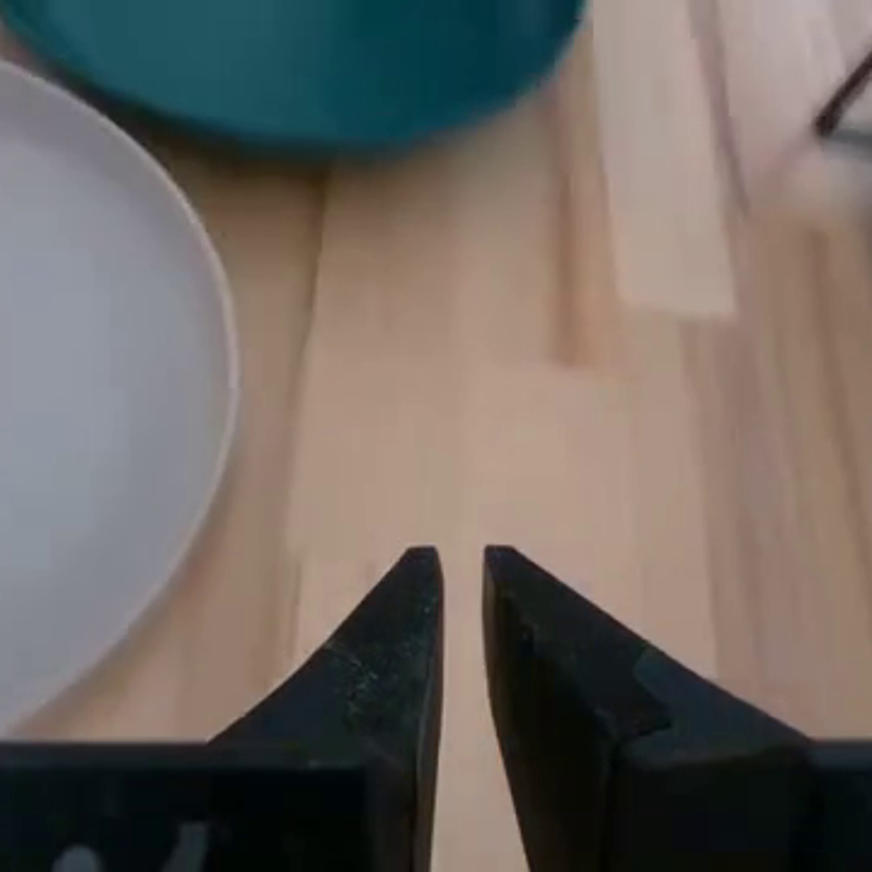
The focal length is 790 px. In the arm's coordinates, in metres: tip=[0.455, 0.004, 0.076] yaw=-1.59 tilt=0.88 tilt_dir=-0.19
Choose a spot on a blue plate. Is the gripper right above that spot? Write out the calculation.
Blue plate: pixel (328, 76)
Spot straight below the gripper: (368, 687)
Error right in the image ≈ -0.020 m
Error up in the image ≈ 0.192 m
Image right, in the arm's axes = (cos(yaw), sin(yaw)) = (cos(-1.59), sin(-1.59)) = (-0.019, -1.000)
Image up, in the arm's axes = (-sin(yaw), cos(yaw)) = (1.000, -0.019)
Move = error right * image right + error up * image up = -0.020 * (-0.019, -1.000) + 0.192 * (1.000, -0.019) = (0.192, 0.016) m
Goal = tip + move = (0.455, 0.004) + (0.192, 0.016) = (0.647, 0.020) m
Length of the move = sqrt(0.192^2 + 0.016^2) = 0.193 m
Lined up (within 0.02 m)? 0.193 >= 0.02, so no
